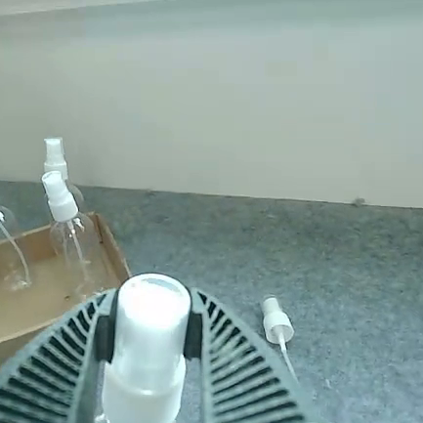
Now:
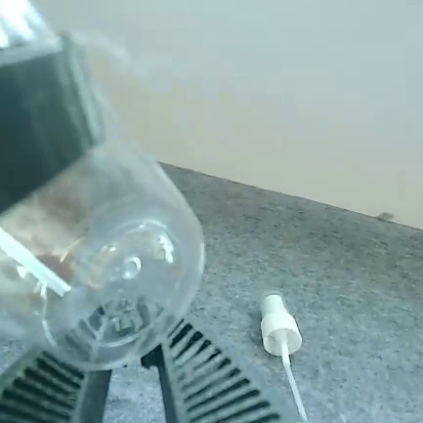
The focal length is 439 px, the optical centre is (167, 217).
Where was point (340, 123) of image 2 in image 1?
[302, 138]
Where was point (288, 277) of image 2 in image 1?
[282, 277]
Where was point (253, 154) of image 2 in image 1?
[240, 173]
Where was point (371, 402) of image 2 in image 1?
[349, 365]
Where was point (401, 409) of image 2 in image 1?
[371, 366]
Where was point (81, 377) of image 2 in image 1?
on the gripper
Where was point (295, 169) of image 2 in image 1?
[276, 179]
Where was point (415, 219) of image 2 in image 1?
[381, 200]
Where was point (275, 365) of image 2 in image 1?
[277, 351]
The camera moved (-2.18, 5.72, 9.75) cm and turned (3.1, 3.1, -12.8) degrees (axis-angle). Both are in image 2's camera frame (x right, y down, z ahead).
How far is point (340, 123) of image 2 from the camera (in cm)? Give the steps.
Same point in image 1: (302, 138)
Lens distortion: small
With the camera's turn undone = (302, 138) rotated by (-3.1, -3.1, 12.8) degrees = (287, 192)
Shift in y = 192 - 123 = 69 px
Pixels from centre = 192 - 217 = -25 px
Depth = (focal length · move down - pixels from centre · move ahead) / shift = (439 · 5.72 - (-25) · 9.75) / 69 = (2511.08 - (-243.75)) / 69 = 2754.83 / 69 = 39.9 cm
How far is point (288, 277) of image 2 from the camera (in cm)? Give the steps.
Same point in image 1: (282, 277)
Lens distortion: small
With the camera's turn undone = (282, 277) rotated by (-3.1, -3.1, 12.8) degrees = (240, 322)
Shift in x = 240 - 288 = -48 px
Pixels from centre = 240 - 167 = 73 px
Depth = (focal length · move right - pixels from centre · move ahead) / shift = (439 · (-2.18) - 73 · 9.75) / (-48) = (-957.02 - 711.75) / (-48) = -1668.77 / (-48) = 34.8 cm
